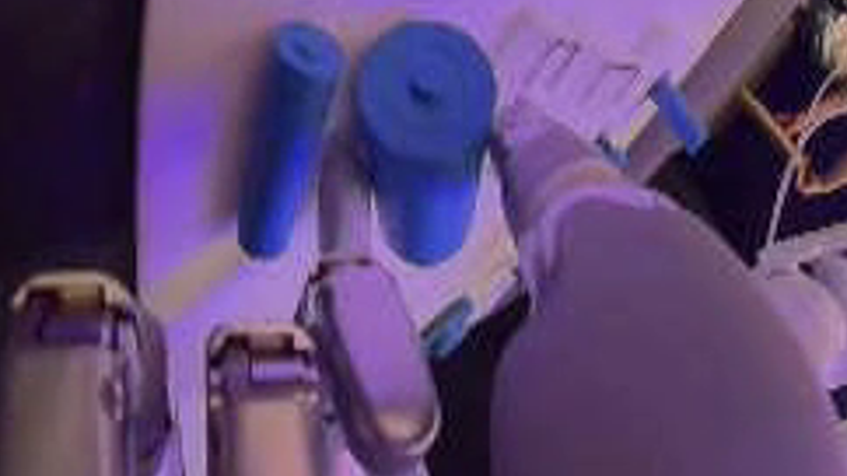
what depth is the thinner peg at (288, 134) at 0.092 m
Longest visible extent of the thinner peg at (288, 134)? 0.051 m
